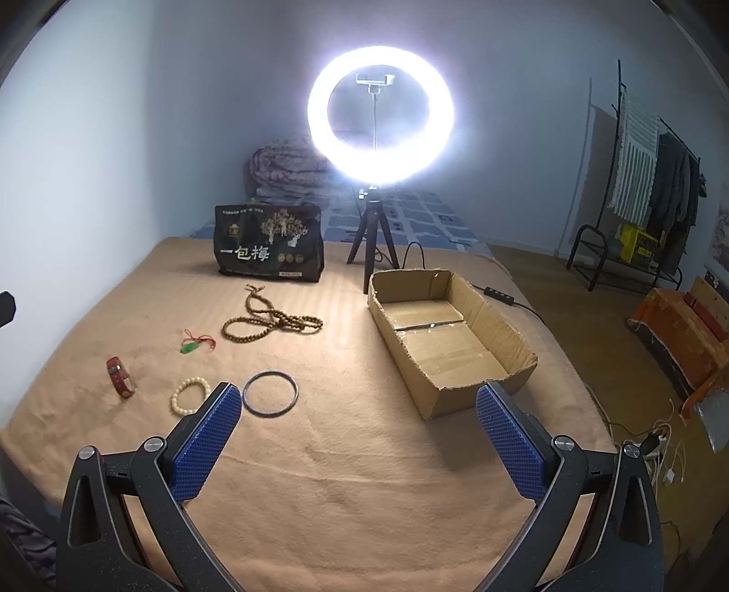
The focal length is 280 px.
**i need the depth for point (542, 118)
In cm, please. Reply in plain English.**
Seen from the camera, point (542, 118) lies at a depth of 127.9 centimetres.

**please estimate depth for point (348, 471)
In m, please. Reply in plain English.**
Measured from the camera, point (348, 471) is 0.249 metres away.

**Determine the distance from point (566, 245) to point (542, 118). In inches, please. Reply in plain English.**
As the crow flies, point (566, 245) to point (542, 118) is 40.1 inches.

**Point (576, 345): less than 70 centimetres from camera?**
no

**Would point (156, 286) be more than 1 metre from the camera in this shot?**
no

